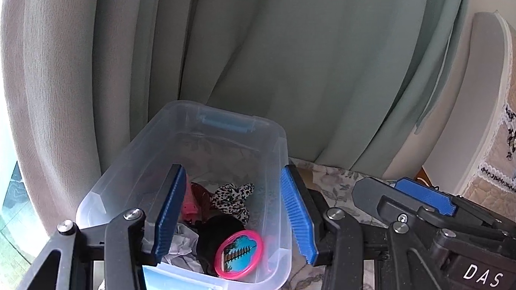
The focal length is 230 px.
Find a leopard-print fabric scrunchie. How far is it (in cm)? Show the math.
Pixel: (235, 196)
Endpoints: (210, 197), (245, 203)
Span in the image = sqrt((245 - 210)**2 + (203 - 197)**2) = 36 px
Actual span ~ 5.9 cm
Distance = focal length * actual span / span in the image = 230 * 5.9 / 36 = 37.7 cm
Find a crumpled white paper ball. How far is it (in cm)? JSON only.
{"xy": [180, 247], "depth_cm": 24.6}
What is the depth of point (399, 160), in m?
0.526
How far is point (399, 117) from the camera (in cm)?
43.6
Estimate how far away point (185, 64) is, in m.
0.495
